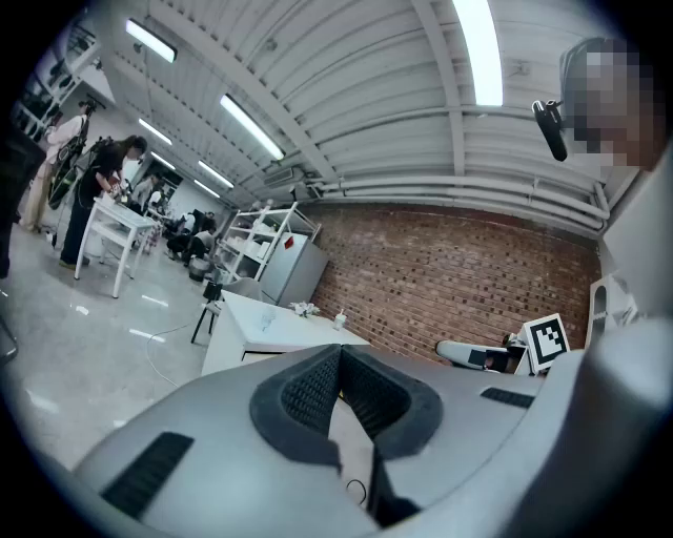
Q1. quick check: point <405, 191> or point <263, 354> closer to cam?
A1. point <263, 354>

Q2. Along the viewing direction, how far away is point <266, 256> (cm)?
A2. 211 cm

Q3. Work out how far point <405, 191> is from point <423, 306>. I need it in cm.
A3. 144 cm

